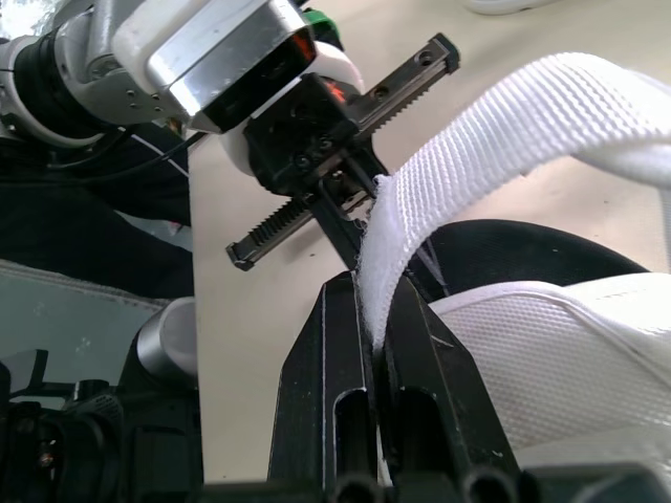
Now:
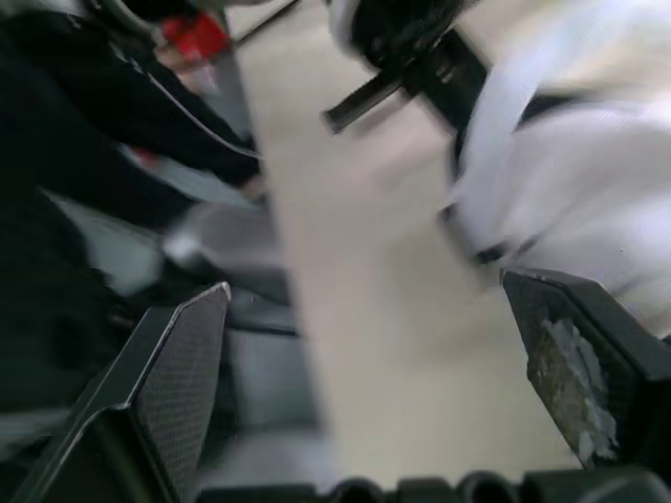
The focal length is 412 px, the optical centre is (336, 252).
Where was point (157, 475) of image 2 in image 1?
on the gripper
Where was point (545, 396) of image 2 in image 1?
on the gripper
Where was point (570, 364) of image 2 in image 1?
on the gripper
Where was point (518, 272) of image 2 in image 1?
on the gripper
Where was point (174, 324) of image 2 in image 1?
on the gripper
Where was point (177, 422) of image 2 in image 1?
on the gripper
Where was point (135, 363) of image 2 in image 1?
on the gripper
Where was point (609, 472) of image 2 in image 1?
on the gripper
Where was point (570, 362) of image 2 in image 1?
on the gripper
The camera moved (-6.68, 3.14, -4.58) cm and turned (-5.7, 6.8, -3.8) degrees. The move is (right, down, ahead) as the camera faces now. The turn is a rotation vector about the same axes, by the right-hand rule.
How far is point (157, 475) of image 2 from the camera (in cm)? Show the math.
In image 1: it moves with the camera, so can't triangulate
Depth ≈ 6.3 cm
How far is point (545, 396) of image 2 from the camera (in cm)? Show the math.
In image 1: it moves with the camera, so can't triangulate
Depth ≈ 8.3 cm
